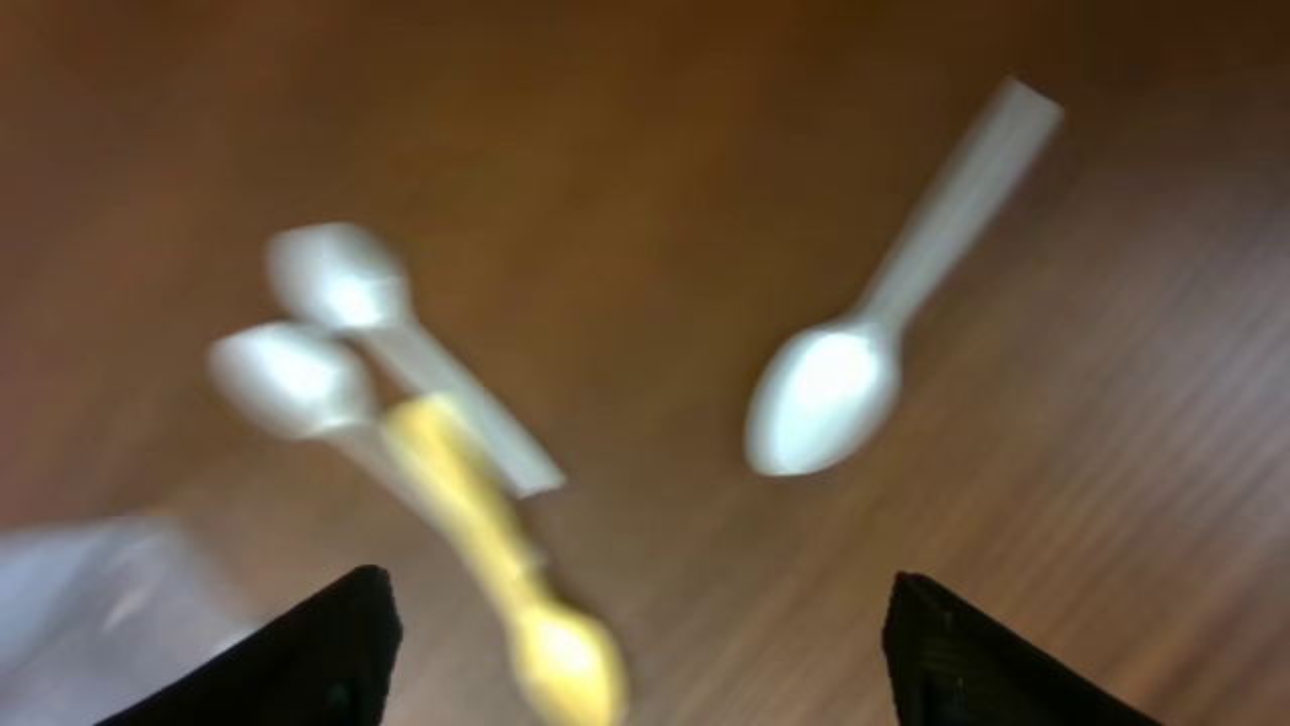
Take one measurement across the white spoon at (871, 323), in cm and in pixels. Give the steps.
Actual size ≈ 17.4 cm
Edges: (771, 474), (1028, 88)
Apparent size = sqrt((1028 - 771)^2 + (474 - 88)^2) = 464 px
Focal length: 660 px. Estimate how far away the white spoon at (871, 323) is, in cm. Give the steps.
Distance from the camera = focal length * actual size / apparent size = 660 * 17.4 / 464 = 24.7 cm
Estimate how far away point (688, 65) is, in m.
0.269
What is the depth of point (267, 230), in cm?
31.2
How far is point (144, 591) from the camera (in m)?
0.323
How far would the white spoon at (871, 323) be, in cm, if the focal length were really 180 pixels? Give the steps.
Distance from the camera = focal length * actual size / apparent size = 180 * 17.4 / 464 = 6.7 cm
